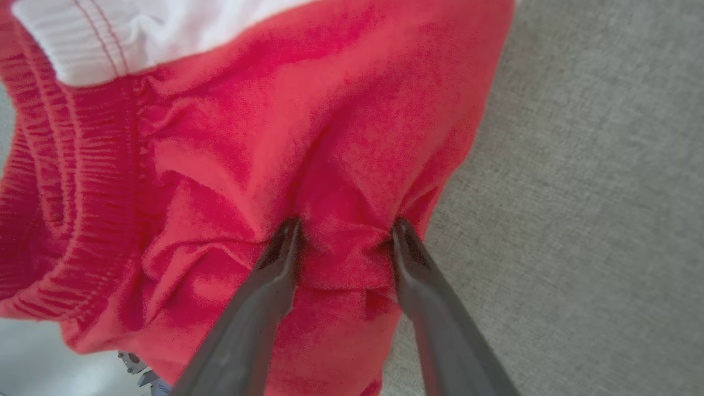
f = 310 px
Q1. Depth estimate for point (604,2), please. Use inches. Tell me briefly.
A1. Maybe 2.7 inches.

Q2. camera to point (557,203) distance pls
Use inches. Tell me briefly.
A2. Depth: 3.2 inches.

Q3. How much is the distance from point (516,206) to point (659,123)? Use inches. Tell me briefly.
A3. Around 1.5 inches.

